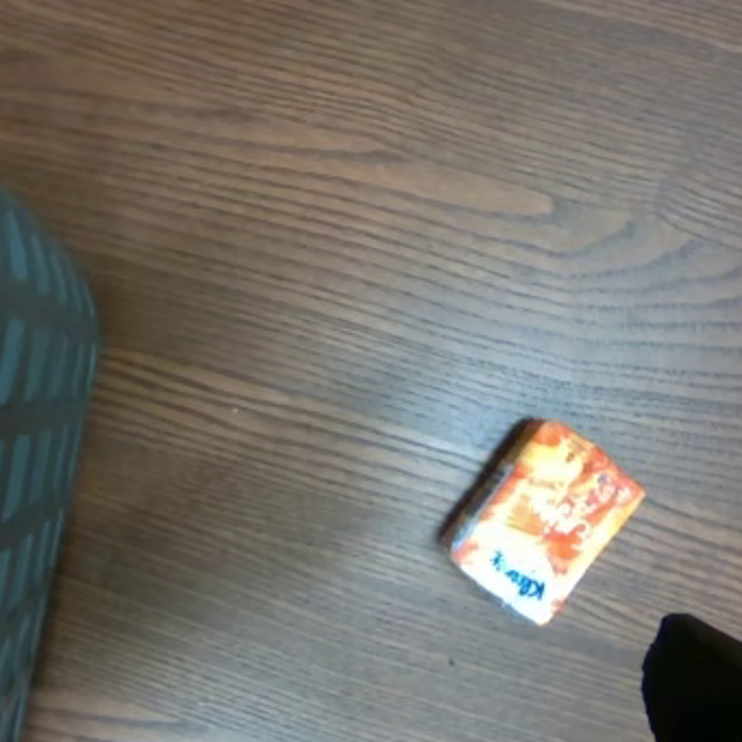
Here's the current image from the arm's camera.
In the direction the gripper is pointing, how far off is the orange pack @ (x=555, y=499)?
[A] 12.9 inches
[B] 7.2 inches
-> B
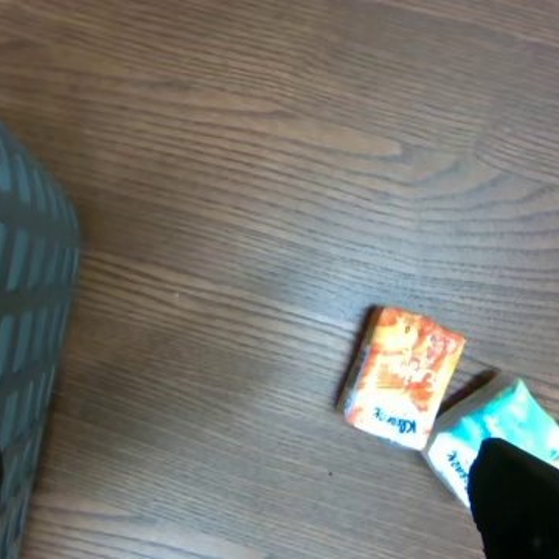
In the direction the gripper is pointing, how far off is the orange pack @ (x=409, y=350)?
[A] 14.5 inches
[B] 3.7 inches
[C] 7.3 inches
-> C
